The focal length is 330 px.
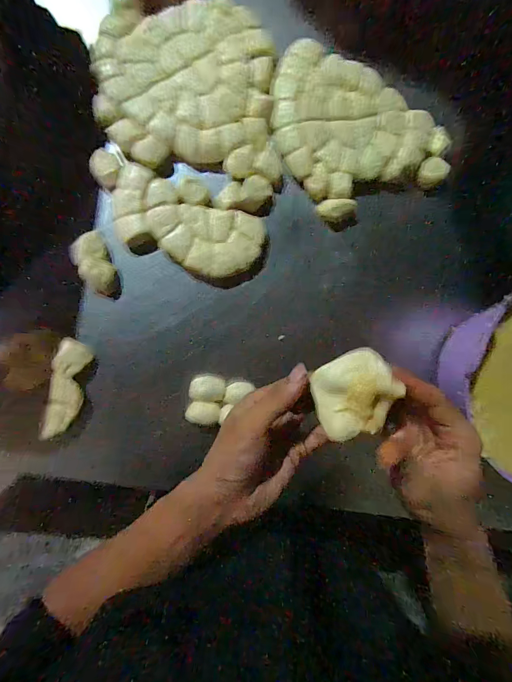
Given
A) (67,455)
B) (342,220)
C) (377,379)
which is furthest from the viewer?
(342,220)

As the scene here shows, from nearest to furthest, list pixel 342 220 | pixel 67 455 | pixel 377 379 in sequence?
pixel 377 379 < pixel 67 455 < pixel 342 220

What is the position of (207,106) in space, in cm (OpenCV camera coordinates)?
(-6.6, -31.9, 44.9)

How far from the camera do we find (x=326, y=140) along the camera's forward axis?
477 mm

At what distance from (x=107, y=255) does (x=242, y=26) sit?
35.8cm

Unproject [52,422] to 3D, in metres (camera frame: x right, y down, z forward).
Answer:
(-0.269, 0.108, 0.436)

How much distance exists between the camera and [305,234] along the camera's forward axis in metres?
0.49

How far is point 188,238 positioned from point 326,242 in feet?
0.67

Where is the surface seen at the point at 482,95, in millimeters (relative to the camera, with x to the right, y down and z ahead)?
(303, -328, 442)

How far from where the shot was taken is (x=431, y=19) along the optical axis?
1.458 ft

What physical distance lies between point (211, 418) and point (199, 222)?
0.28 meters

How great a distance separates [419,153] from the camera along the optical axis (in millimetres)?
493

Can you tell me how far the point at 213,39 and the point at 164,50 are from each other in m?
0.07

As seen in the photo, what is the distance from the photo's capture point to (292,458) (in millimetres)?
288

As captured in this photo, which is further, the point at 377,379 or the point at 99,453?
the point at 99,453

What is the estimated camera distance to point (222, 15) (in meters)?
0.44

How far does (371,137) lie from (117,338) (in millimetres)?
468

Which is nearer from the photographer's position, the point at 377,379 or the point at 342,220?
the point at 377,379

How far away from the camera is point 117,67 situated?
1.410 ft

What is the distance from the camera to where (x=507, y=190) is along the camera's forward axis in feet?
1.49

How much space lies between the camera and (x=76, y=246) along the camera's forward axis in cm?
43.6

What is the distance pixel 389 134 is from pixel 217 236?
11.66 inches
